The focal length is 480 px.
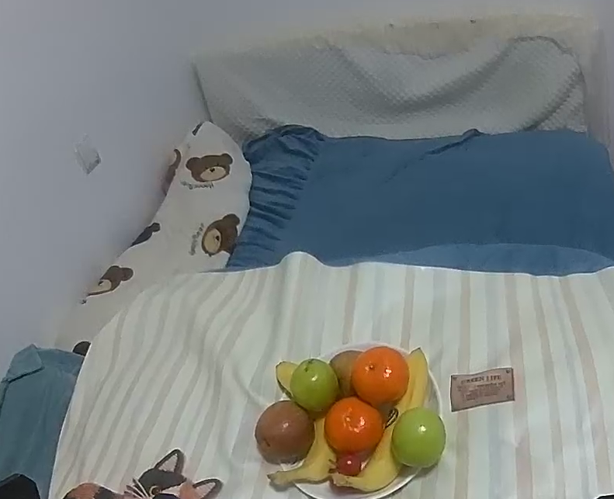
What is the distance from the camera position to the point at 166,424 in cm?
57.4

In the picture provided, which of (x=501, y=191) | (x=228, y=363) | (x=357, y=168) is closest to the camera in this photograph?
(x=228, y=363)

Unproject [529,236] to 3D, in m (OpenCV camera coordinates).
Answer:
(0.570, -0.053, 1.161)

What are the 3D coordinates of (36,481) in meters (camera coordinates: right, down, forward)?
(-0.632, 0.463, 0.863)

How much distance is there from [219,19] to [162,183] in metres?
0.700

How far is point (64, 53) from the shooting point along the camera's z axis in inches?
48.13

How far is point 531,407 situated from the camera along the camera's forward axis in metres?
0.445

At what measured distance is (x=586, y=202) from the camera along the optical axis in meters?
1.217

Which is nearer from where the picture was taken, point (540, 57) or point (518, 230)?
point (518, 230)

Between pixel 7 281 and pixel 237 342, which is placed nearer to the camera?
pixel 237 342

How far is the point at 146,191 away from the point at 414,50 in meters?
1.046

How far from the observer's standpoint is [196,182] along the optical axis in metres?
1.580

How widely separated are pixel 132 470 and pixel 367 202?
1.105 m

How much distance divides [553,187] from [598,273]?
0.803m

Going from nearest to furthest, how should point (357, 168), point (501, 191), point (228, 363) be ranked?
point (228, 363) < point (501, 191) < point (357, 168)

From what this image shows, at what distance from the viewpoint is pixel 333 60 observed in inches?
67.74

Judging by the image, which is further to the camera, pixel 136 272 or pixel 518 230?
pixel 136 272

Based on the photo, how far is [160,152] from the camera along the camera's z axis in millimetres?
1681

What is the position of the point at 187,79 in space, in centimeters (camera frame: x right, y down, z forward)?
(-49.5, -70.4, 183.9)

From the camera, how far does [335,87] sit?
177.2 centimetres

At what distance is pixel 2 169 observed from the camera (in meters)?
1.048

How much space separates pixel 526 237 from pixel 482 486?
891 mm

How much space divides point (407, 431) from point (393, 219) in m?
0.976
